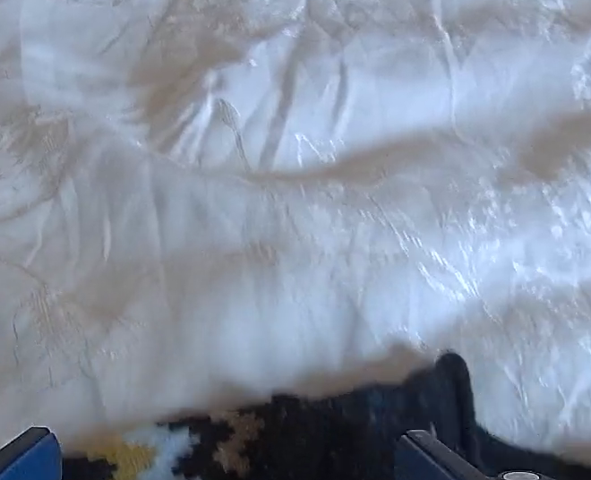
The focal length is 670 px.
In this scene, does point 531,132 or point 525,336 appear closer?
point 525,336

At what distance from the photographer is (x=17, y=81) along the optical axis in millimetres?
288

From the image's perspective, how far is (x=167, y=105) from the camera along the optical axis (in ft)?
0.96

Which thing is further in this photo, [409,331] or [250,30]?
[250,30]

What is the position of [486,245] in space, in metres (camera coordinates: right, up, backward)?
(0.086, -0.002, -0.293)

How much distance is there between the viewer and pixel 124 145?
0.887ft

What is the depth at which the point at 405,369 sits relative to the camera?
252 millimetres

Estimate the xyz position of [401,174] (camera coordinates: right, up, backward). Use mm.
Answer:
(49, 30, -303)

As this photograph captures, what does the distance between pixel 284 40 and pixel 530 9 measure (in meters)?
0.21

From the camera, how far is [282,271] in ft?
0.83

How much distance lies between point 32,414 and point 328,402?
10.3 cm

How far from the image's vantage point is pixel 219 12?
353 millimetres

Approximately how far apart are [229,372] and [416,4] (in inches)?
10.87

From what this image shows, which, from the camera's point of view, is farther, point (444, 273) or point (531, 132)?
point (531, 132)

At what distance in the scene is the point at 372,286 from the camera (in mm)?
261

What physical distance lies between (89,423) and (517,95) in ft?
0.97

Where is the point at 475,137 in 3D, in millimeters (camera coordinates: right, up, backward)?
(95, 55, -341)

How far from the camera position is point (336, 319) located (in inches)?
9.90

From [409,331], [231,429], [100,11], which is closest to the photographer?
[231,429]

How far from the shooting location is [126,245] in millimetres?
248

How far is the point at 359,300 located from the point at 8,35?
219 millimetres

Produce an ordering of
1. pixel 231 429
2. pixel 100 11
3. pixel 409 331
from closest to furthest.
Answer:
pixel 231 429 < pixel 409 331 < pixel 100 11

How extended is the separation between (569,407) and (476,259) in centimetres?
7.8
